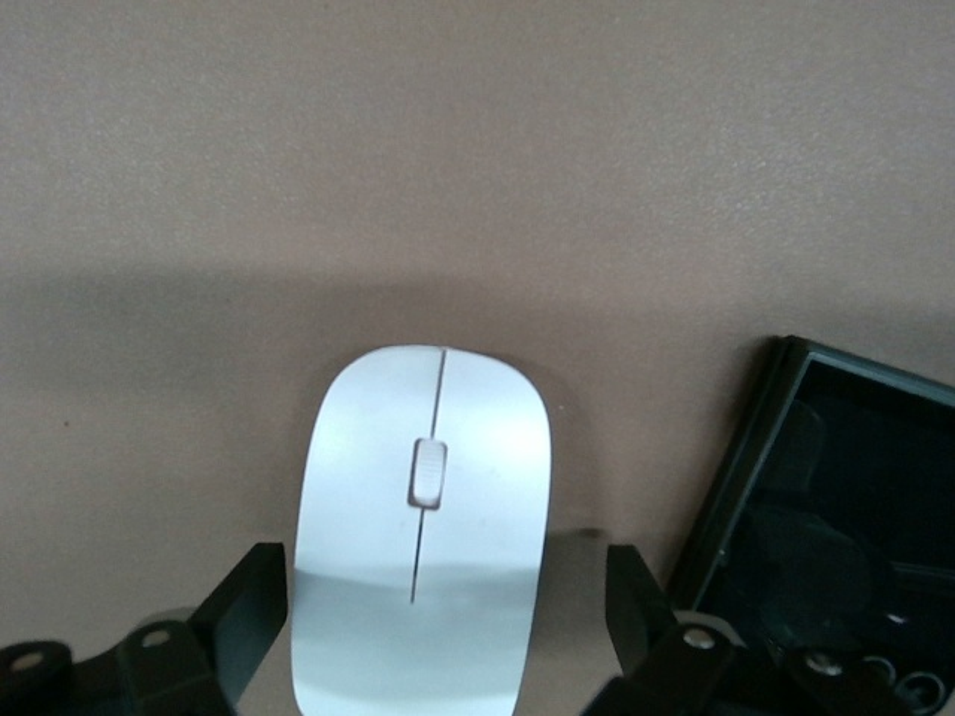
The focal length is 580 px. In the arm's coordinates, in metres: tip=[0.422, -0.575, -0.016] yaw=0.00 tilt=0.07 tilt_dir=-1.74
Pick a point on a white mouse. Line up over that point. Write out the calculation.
White mouse: at (426, 491)
Going straight down, the gripper lands at: (445, 582)
Error right in the image ≈ -0.001 m
Error up in the image ≈ 0.039 m
Image right, in the arm's axes = (cos(yaw), sin(yaw)) = (cos(0.00), sin(0.00)) = (1.000, 0.000)
Image up, in the arm's axes = (-sin(yaw), cos(yaw)) = (0.000, 1.000)
Move = error right × image right + error up × image up = -0.001 × (1.000, 0.000) + 0.039 × (0.000, 1.000) = (-0.001, 0.039) m
New position = tip + move = (0.422, -0.575) + (-0.001, 0.039) = (0.421, -0.536) m
Length of the move = √((-0.001)² + 0.039²) = 0.039 m
Lined up already (within 0.02 m)? 0.039 ≥ 0.02, so no
